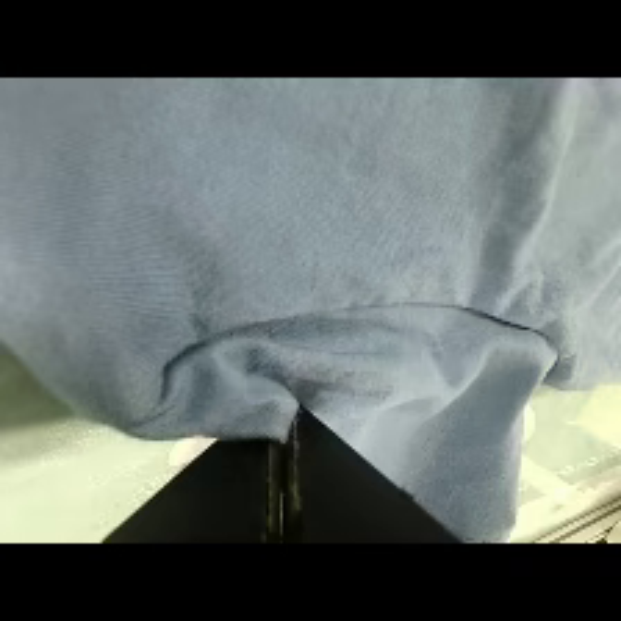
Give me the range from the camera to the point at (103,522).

The camera is 163 mm from the point at (103,522).

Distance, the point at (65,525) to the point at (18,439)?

Close to 34 mm.

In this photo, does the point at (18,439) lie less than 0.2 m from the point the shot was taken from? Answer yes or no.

Yes.

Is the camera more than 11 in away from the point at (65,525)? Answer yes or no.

No.

